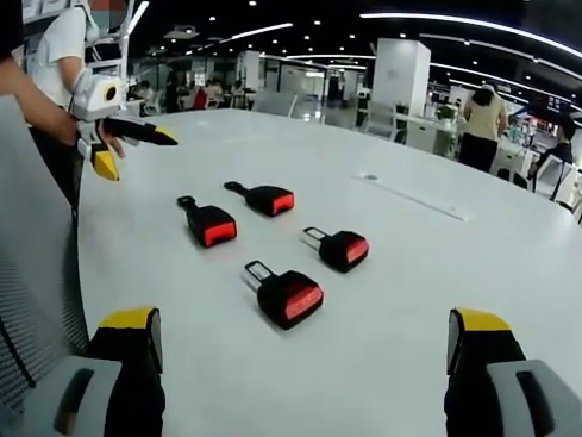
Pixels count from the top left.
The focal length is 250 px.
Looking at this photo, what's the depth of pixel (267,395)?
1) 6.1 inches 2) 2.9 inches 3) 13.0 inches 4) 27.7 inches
1) 6.1 inches
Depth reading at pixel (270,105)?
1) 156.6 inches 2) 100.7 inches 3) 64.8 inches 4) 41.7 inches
3) 64.8 inches
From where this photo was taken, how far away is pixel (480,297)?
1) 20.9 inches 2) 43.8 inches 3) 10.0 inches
3) 10.0 inches
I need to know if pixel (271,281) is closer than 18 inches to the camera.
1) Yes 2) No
1) Yes
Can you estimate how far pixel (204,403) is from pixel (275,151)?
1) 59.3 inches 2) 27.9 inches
2) 27.9 inches
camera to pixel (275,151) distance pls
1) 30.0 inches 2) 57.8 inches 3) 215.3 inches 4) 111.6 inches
1) 30.0 inches
